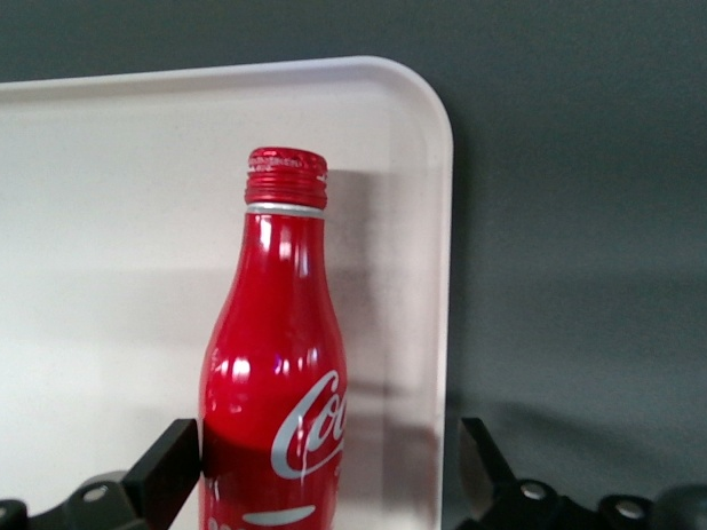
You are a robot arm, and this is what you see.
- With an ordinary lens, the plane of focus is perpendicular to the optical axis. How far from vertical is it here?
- 79°
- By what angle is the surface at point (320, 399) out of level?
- 56°
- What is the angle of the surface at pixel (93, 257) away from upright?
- 90°
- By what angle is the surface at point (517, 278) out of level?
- 0°
